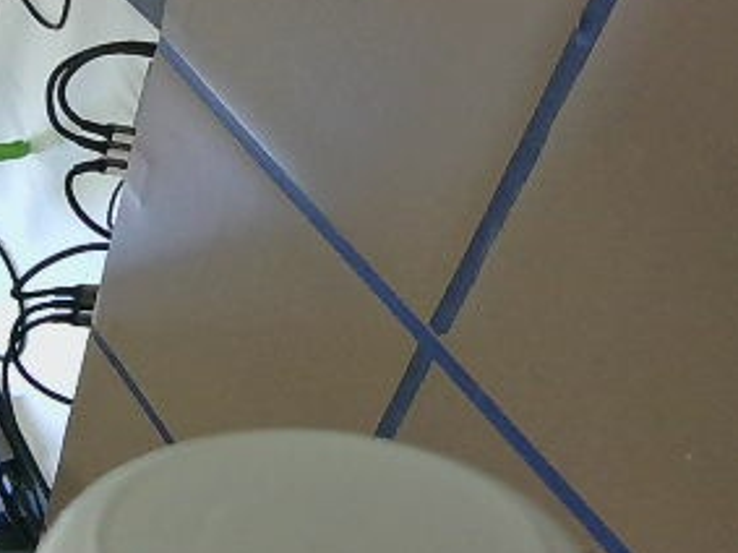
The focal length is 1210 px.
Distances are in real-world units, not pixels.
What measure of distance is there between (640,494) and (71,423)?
506 millimetres

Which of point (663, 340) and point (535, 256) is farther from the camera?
point (535, 256)

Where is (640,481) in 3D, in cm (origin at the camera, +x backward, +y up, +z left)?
(-49.4, -7.8, -10.2)

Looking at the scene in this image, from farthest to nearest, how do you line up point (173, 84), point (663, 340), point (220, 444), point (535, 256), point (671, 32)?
point (173, 84) → point (535, 256) → point (663, 340) → point (671, 32) → point (220, 444)

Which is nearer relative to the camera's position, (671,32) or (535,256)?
(671,32)

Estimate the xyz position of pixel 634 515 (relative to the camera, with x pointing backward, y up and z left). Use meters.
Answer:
(-0.502, -0.092, -0.102)

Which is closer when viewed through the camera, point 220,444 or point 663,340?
point 220,444

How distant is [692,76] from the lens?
0.427 m

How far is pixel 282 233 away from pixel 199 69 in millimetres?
101

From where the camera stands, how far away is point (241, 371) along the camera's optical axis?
69.0 cm

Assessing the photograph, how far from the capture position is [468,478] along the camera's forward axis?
0.131 metres

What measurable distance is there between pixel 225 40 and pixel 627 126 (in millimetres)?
245

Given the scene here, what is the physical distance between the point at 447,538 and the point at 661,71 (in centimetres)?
34.0

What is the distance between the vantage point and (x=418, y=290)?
1.840 ft

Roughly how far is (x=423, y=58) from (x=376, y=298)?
12.4cm

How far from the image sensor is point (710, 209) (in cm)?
43.7

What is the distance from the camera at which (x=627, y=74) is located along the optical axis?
17.51 inches

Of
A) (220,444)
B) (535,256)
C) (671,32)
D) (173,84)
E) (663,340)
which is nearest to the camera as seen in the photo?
(220,444)

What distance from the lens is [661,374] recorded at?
1.548ft

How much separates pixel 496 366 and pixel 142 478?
0.418m

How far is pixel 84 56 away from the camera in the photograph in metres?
0.733

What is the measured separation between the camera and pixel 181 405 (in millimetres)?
753

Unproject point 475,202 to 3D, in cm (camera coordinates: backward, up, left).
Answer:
(-51.8, 3.1, -4.4)
